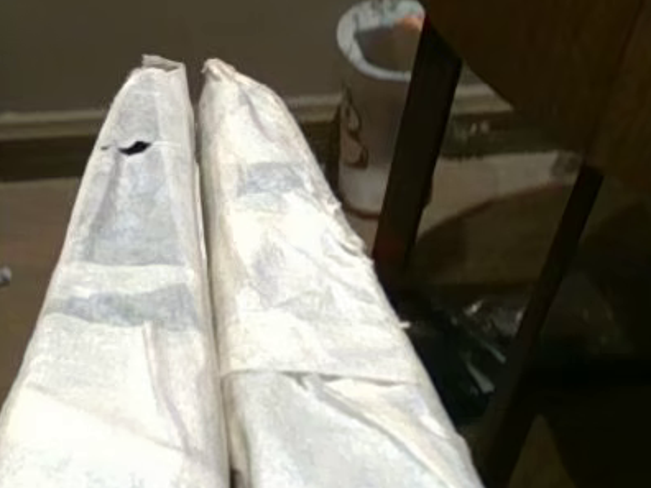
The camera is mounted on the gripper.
**Estimate the camera's range to the spot at (507,331). (in millimeters) A rough figure will do. Number only.**
956

**Give me the direct distance from the spot at (428,275) to the spot at (528,400). (in millimeters) A rough figure will do. Number only.**
147

**If I'm looking through this camera, how far away is the spot at (528,400)? (in millimeters) A rough figure will do. Number only.**
916

**What is the depth value of the spot at (635,331)? (in millimeters) A rough figure will do. Number only.**
962

